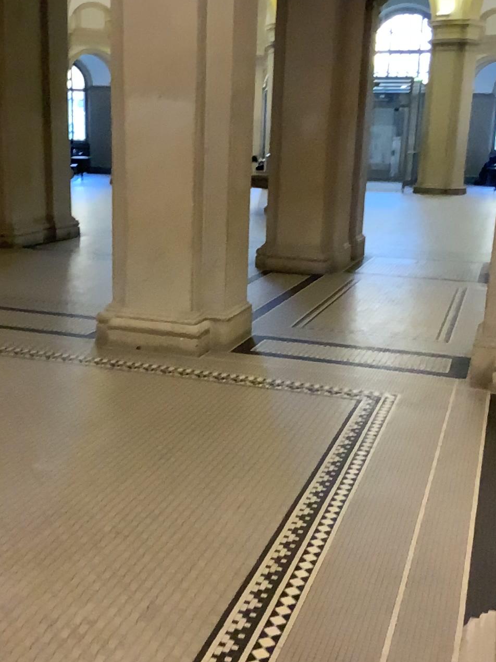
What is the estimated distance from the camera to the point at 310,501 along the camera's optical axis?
3.49 meters

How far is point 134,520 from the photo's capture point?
3.25m

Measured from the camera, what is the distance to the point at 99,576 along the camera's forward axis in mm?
2828

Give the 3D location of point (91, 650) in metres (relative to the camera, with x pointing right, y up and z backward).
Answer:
(-0.46, -0.94, -2.41)

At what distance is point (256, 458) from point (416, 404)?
1223 millimetres

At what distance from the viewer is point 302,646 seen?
249 cm

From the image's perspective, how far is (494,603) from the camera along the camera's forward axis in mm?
2613

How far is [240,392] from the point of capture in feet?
16.1

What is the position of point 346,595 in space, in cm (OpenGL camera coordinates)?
(33, -88, -278)

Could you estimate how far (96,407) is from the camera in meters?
4.54

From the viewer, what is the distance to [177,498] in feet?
11.4

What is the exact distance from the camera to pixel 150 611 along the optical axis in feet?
8.63

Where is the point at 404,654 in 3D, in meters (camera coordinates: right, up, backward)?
(0.46, -0.96, -2.47)
